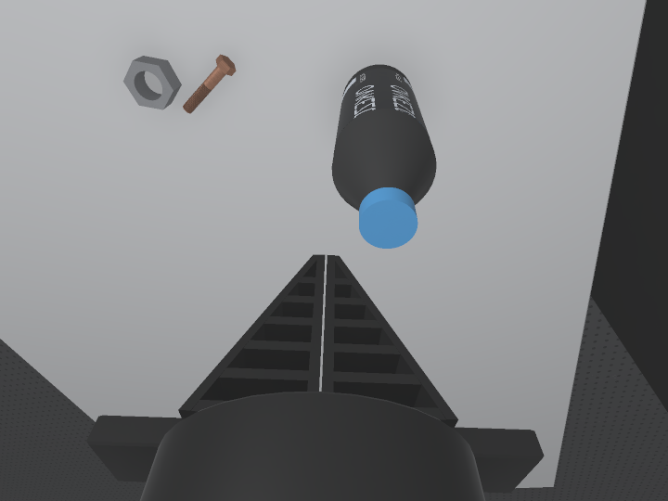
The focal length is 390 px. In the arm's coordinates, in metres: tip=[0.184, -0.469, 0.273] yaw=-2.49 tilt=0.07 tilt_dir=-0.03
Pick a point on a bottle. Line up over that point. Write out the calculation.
Bottle: at (382, 155)
Where the gripper would land: (350, 73)
Gap right in the image ≈ 0.023 m
Gap up in the image ≈ -0.004 m
Image right, in the arm's axes = (cos(yaw), sin(yaw)) = (cos(-2.49), sin(-2.49)) = (-0.795, -0.606)
Image up, in the arm's axes = (-sin(yaw), cos(yaw)) = (0.606, -0.795)
Move = gap right · image right + gap up · image up = 0.023 · (-0.795, -0.606) + (-0.004) · (0.606, -0.795) = (-0.021, -0.011) m
Goal = tip + move = (0.184, -0.469) + (-0.021, -0.011) = (0.163, -0.480) m
Distance to move = √((-0.021)² + (-0.011)²) = 0.024 m
Lined up before moving (within 0.02 m)? 0.024 ≥ 0.02, so no
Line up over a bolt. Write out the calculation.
Bolt: at (211, 83)
Where the gripper would land: (350, 73)
Gap right in the image ≈ -0.124 m
Gap up in the image ≈ -0.012 m
Image right, in the arm's axes = (cos(yaw), sin(yaw)) = (cos(-2.49), sin(-2.49)) = (-0.795, -0.606)
Image up, in the arm's axes = (-sin(yaw), cos(yaw)) = (0.606, -0.795)
Move = gap right · image right + gap up · image up = -0.124 · (-0.795, -0.606) + (-0.012) · (0.606, -0.795) = (0.091, 0.085) m
Goal = tip + move = (0.184, -0.469) + (0.091, 0.085) = (0.275, -0.384) m
Distance to move = √(0.091² + 0.085²) = 0.125 m
Lined up before moving (within 0.02 m)? 0.125 ≥ 0.02, so no
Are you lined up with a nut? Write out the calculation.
Nut: at (142, 87)
Where the gripper would land: (350, 73)
Gap right in the image ≈ -0.190 m
Gap up in the image ≈ -0.021 m
Image right, in the arm's axes = (cos(yaw), sin(yaw)) = (cos(-2.49), sin(-2.49)) = (-0.795, -0.606)
Image up, in the arm's axes = (-sin(yaw), cos(yaw)) = (0.606, -0.795)
Move = gap right · image right + gap up · image up = -0.190 · (-0.795, -0.606) + (-0.021) · (0.606, -0.795) = (0.138, 0.132) m
Goal = tip + move = (0.184, -0.469) + (0.138, 0.132) = (0.322, -0.337) m
Distance to move = √(0.138² + 0.132²) = 0.191 m
Lined up (within 0.02 m)? 0.191 ≥ 0.02, so no
